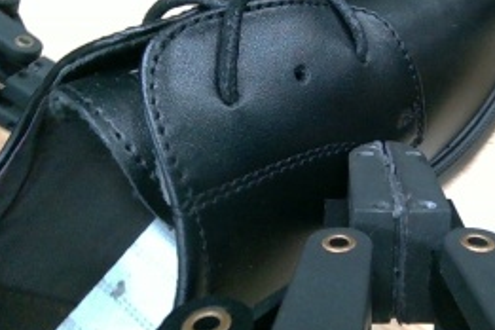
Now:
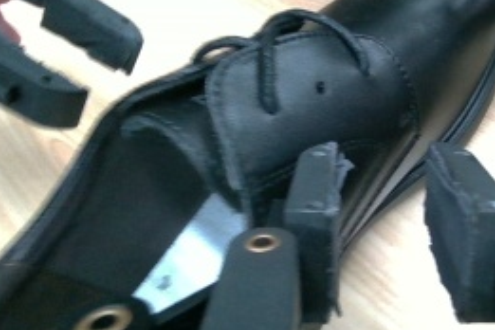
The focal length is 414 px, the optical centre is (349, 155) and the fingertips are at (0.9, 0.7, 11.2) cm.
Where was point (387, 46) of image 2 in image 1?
[392, 25]
